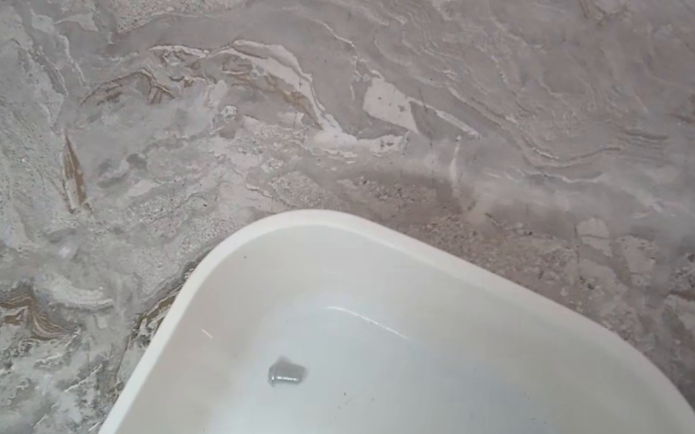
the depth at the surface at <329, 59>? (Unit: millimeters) 280
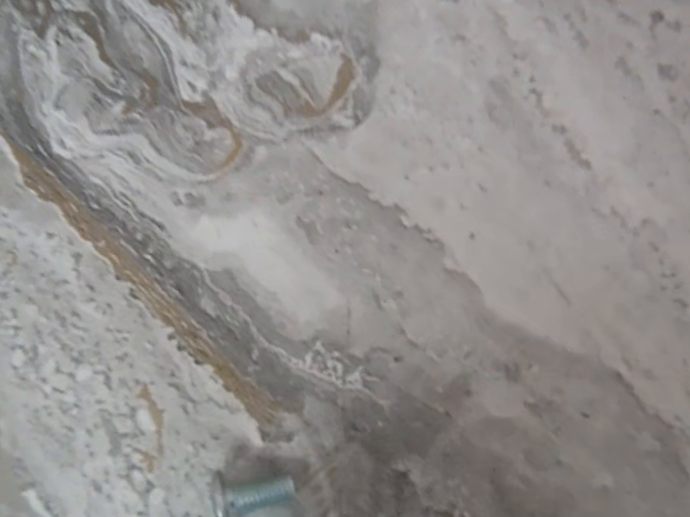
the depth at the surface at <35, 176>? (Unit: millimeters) 148
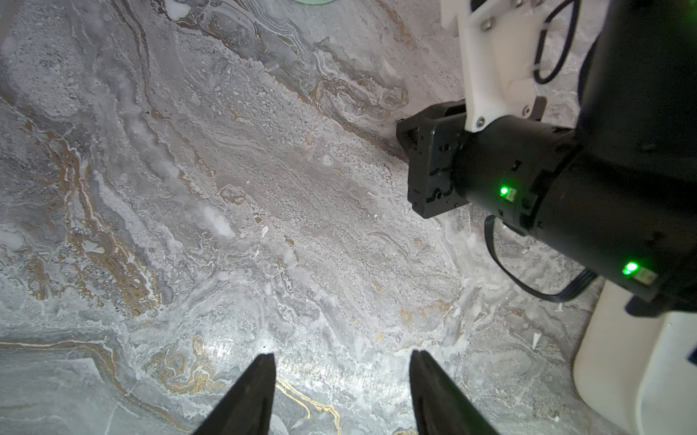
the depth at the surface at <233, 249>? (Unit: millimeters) 219
